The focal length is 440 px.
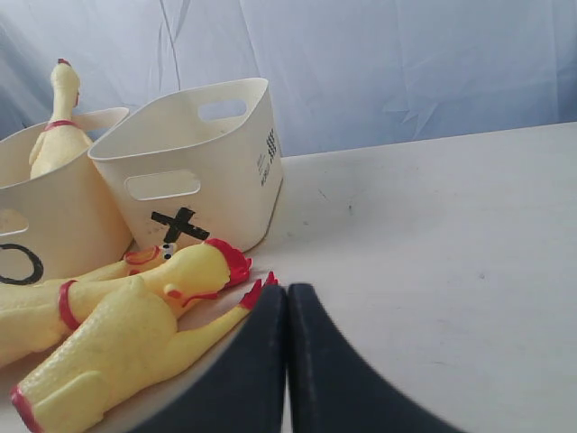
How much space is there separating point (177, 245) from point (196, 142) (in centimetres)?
22.6

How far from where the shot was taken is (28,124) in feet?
3.576

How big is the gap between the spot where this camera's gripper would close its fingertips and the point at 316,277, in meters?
0.322

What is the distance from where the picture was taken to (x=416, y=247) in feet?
1.460

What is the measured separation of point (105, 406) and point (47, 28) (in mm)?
782

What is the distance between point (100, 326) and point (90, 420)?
64mm

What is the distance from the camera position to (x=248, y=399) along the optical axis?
0.067 metres

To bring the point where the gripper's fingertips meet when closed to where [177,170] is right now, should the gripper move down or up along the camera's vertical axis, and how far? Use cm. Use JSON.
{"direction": "up", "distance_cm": 5.8}

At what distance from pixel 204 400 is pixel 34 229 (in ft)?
1.424

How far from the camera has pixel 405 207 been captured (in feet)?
1.671

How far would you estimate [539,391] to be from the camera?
0.292 m

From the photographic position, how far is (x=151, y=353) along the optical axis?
35.6 centimetres

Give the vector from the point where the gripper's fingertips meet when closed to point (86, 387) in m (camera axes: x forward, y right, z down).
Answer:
(0.195, -0.141, 0.101)

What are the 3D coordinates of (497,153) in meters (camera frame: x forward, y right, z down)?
(0.570, 0.267, -0.056)

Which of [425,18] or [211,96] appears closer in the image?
[211,96]

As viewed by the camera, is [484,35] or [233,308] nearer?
[233,308]

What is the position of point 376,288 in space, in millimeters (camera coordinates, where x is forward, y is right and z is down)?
(407, 81, 83)

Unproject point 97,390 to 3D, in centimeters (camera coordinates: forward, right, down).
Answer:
(31.9, -13.4, 13.7)

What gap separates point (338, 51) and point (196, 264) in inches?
19.25

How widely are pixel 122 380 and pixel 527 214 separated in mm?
401

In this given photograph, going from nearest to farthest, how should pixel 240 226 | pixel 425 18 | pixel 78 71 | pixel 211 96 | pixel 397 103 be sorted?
pixel 240 226
pixel 211 96
pixel 425 18
pixel 397 103
pixel 78 71

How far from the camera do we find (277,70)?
773 mm

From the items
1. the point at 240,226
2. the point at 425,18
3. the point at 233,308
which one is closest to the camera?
the point at 233,308

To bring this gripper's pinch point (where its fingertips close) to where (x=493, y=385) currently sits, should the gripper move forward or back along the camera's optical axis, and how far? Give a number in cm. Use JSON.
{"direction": "forward", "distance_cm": 18.2}

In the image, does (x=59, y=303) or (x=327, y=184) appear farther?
(x=327, y=184)

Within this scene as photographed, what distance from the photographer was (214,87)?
638 mm

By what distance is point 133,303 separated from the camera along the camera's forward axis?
0.357 metres
